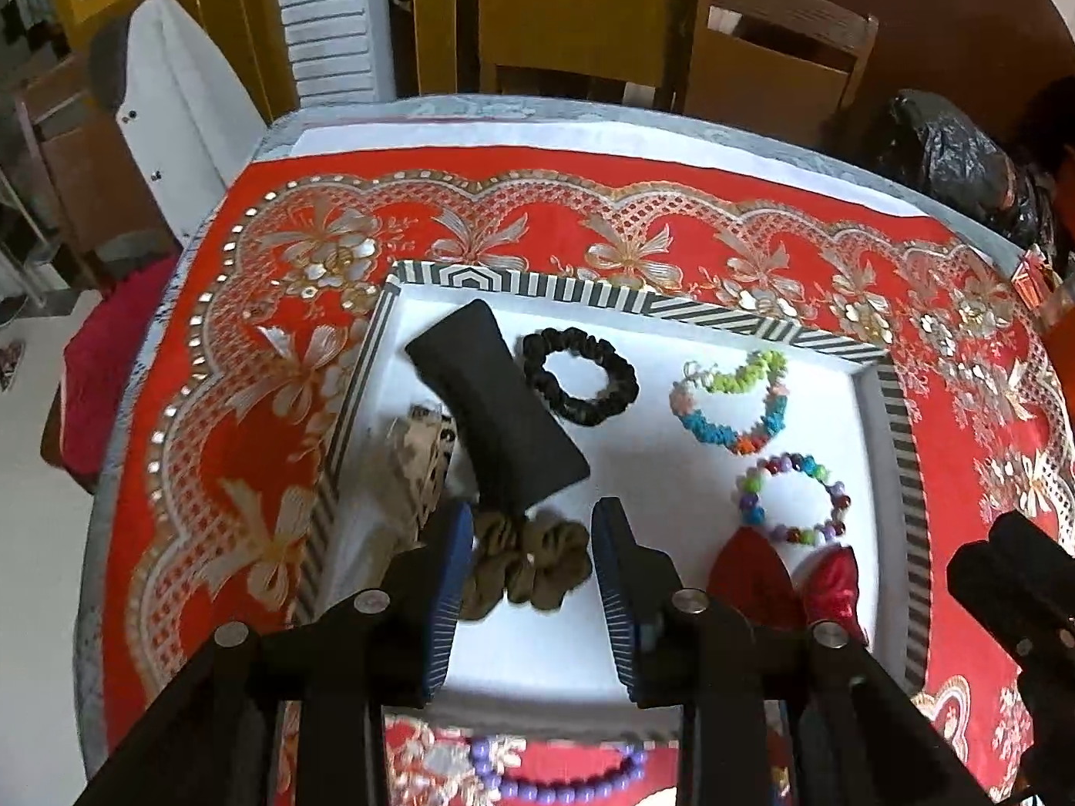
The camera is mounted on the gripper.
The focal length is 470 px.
Would moving the red bow a bit to the right, as the camera sees it, bring it sideways closer to the brown scrunchie at pixel (539, 563)? no
Suppose a robot labels objects in order along a horizontal pass, and the red bow gets a later label than the brown scrunchie at pixel (539, 563). Did it start at the left or right? left
